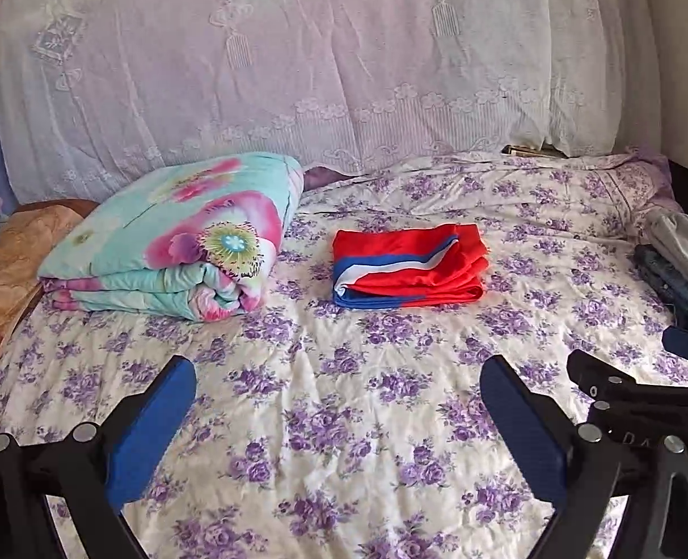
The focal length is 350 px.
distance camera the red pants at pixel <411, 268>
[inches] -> I'd say 20.0 inches.
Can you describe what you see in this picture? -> A folded red garment with blue and white stripes and a folded turquoise floral blanket lie on a bed with a purple flower-patterned sheet, with pale lacy fabric hanging behind and black and blue gripper fingers in the foreground.
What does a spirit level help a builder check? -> It helps check whether a surface is perfectly horizontal or vertical.
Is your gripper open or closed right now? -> My gripper is open.
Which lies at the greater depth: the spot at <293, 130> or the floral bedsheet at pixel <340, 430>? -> The spot at <293, 130> is more distant.
